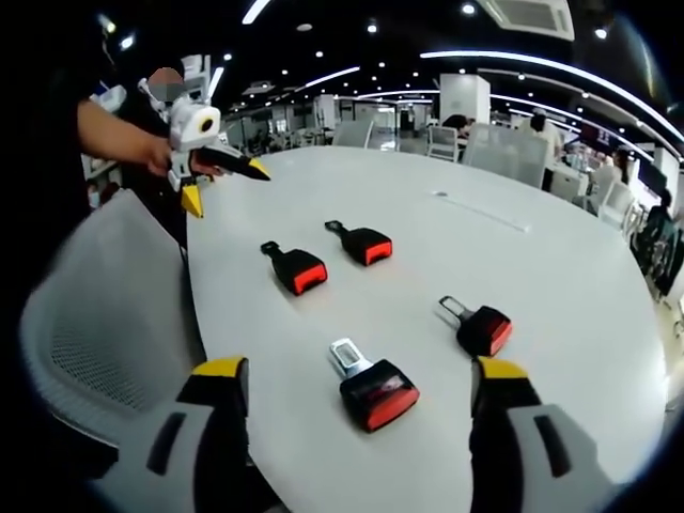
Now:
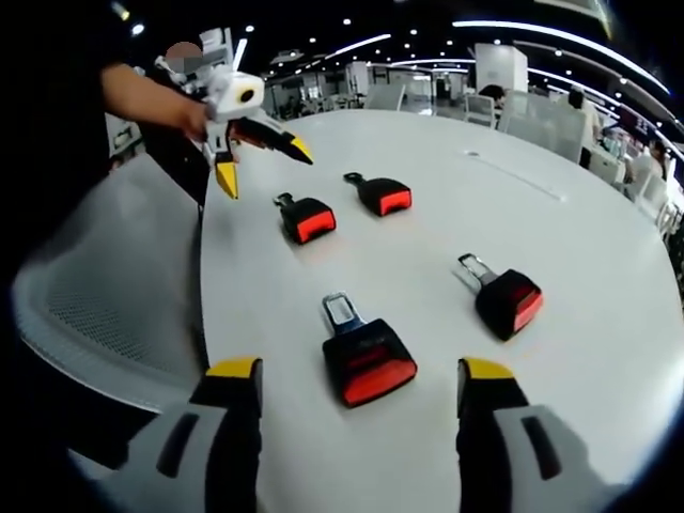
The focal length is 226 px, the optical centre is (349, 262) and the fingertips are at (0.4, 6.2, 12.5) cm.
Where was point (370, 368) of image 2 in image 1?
[382, 398]
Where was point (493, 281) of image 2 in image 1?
[470, 318]
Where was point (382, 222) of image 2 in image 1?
[367, 271]
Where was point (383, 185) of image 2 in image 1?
[365, 235]
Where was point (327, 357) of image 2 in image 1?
[344, 396]
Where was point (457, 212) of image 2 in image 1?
[432, 256]
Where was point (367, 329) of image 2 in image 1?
[374, 369]
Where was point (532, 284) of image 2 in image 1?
[503, 316]
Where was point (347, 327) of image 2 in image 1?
[356, 369]
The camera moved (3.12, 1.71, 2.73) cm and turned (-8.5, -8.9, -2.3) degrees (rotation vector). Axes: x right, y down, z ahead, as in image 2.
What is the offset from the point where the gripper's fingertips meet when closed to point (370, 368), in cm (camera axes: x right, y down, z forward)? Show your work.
Same point in image 1: (382, 398)
Lens distortion: too large to triangulate
Estimated depth ≈ 12.0 cm
Right of the camera ≈ 1.2 cm
Down from the camera ≈ 6.1 cm
From the fingertips = (right, down, depth) − fingertips = (1.2, 6.1, 12.0) − (0.4, 6.2, 12.5) = (0.8, -0.1, -0.5) cm
Between the fingers? yes
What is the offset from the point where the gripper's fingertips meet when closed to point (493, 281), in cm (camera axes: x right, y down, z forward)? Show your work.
Same point in image 1: (470, 318)
Lens distortion: too large to triangulate
Estimated depth ≈ 15.5 cm
Right of the camera ≈ 11.5 cm
Down from the camera ≈ 1.5 cm
From the fingertips = (right, down, depth) − fingertips = (11.5, 1.5, 15.5) − (0.4, 6.2, 12.5) = (11.1, -4.7, 3.0) cm
Between the fingers? no
